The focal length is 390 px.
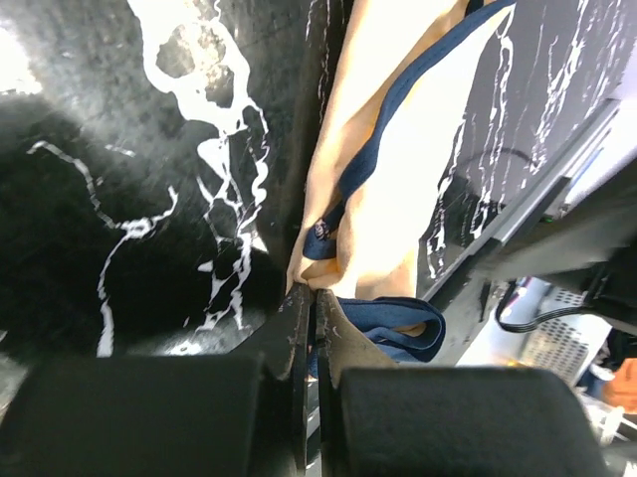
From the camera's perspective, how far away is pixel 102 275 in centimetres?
9.2

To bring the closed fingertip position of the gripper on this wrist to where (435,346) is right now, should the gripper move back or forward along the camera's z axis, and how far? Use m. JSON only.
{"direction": "forward", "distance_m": 0.026}

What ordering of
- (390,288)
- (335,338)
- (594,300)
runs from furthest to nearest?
(594,300)
(390,288)
(335,338)

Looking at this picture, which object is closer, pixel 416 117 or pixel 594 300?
pixel 416 117

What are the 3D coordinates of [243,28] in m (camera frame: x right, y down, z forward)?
(-0.019, -0.052, 0.094)

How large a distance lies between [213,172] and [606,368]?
2.715 feet

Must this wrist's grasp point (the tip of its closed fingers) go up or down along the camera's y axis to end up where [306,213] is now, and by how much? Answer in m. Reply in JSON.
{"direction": "up", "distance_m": 0.029}

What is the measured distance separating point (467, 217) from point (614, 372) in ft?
2.115

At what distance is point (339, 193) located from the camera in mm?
136

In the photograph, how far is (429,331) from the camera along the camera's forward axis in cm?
17.3

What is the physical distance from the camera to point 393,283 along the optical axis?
0.186 meters

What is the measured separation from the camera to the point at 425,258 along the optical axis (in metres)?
0.237

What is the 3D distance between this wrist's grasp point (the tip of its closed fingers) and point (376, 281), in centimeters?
4.2

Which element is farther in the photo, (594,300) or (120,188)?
(594,300)

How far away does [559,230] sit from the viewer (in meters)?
0.172

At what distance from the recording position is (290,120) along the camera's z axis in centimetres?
11.7

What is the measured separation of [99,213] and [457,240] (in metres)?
0.231

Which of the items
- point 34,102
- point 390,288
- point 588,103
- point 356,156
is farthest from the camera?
point 588,103

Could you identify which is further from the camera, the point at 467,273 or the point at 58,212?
the point at 467,273

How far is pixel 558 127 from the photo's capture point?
353mm

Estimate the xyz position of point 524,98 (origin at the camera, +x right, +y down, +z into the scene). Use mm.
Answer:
(136, -96, 257)

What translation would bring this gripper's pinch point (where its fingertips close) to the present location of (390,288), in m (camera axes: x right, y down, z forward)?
(0.036, 0.003, 0.037)

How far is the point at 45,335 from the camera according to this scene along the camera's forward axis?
8.8 cm

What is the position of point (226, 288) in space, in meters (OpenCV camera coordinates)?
(-0.030, 0.015, 0.124)

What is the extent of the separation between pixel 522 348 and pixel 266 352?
844mm

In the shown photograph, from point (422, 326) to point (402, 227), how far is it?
4.6cm

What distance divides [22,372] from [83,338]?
0.071 metres
